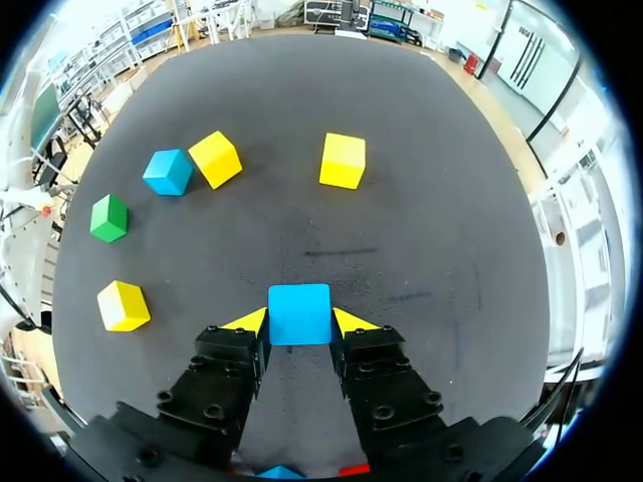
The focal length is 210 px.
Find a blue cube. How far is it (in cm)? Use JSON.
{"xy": [298, 314], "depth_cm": 9.7}
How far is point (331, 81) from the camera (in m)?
0.227
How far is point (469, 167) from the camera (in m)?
0.186
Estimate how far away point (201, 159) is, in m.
0.139
